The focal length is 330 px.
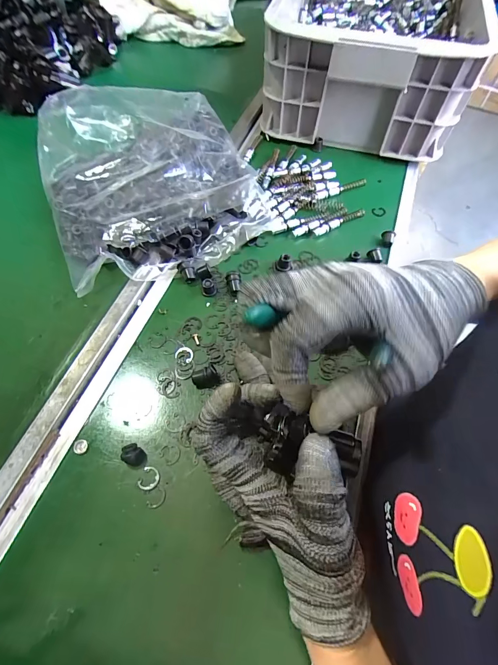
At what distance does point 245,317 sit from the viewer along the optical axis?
175 mm

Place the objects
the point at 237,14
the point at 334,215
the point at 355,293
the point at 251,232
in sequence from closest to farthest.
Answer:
1. the point at 355,293
2. the point at 251,232
3. the point at 334,215
4. the point at 237,14

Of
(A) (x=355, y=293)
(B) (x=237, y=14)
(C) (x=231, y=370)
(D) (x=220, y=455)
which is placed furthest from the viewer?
(B) (x=237, y=14)

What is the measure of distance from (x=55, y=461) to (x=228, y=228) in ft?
1.011

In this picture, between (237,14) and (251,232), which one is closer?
(251,232)

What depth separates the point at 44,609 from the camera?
337mm

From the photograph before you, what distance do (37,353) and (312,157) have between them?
1.513 ft

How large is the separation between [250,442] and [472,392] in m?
0.137

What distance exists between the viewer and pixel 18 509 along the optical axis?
0.267 metres

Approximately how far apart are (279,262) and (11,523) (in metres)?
0.361

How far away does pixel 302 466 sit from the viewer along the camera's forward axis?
0.576ft

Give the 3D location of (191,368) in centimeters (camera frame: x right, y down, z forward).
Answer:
(-6.0, 3.7, 34.3)

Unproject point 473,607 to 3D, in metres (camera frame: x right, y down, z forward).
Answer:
(0.094, 0.115, 0.138)

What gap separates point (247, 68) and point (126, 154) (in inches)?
16.92

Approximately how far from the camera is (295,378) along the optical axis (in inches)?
6.96

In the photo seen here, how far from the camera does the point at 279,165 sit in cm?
48.1

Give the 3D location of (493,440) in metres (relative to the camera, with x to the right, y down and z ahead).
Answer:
(0.115, 0.050, 0.154)

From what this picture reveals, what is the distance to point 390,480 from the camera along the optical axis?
0.207 meters

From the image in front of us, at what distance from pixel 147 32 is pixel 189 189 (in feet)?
1.174

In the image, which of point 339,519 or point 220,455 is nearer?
point 339,519

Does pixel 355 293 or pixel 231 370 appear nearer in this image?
pixel 355 293

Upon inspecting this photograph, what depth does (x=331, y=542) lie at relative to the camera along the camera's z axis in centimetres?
16.3

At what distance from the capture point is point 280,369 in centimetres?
17.7
